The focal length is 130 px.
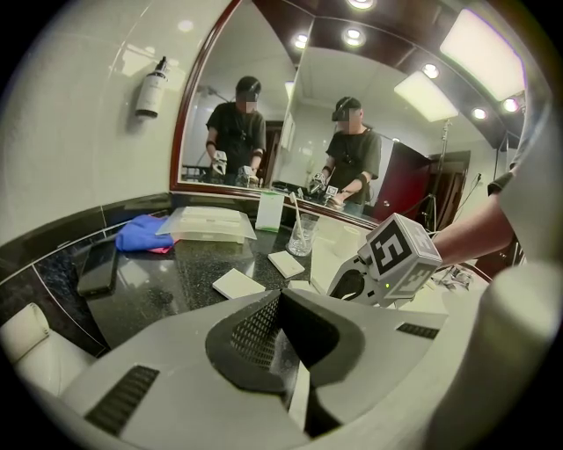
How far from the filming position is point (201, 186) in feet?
1.42

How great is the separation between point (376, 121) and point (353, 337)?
7.864ft

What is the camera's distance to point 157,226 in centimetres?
29.5

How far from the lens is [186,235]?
322 mm

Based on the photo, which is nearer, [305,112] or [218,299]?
[218,299]

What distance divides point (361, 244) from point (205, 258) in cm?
58.5

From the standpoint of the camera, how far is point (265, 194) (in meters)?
0.50

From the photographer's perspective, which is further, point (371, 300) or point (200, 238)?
point (200, 238)

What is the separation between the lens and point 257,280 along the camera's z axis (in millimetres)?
274

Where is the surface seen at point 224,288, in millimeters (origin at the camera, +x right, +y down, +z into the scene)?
(-97, 122, 220)

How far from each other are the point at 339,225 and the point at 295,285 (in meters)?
0.37

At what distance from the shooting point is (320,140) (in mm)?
1633

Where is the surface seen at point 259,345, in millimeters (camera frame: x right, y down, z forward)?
(-13, 83, 70)

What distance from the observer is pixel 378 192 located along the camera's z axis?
5.109 feet

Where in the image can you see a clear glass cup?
[301,236]

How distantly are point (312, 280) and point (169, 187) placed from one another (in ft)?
1.75

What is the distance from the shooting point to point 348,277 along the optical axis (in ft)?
0.73

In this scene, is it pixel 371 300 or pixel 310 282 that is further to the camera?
pixel 310 282
